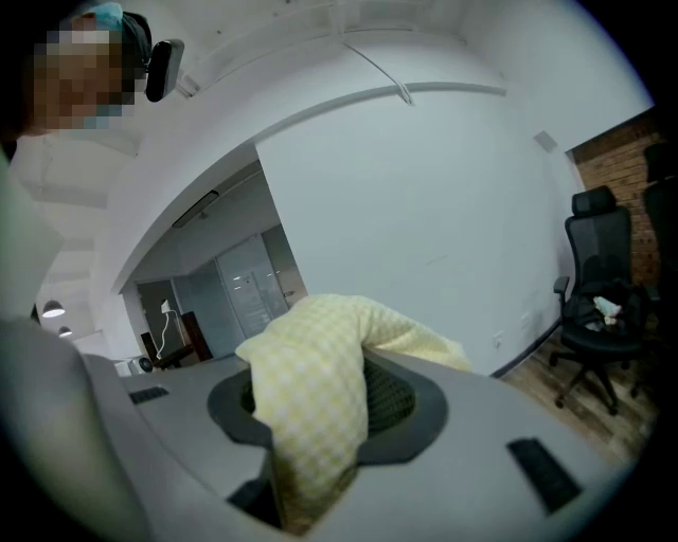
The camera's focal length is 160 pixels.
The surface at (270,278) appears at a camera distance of 298 cm.
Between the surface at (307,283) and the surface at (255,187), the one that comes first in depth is the surface at (307,283).
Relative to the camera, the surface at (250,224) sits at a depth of 287 cm.
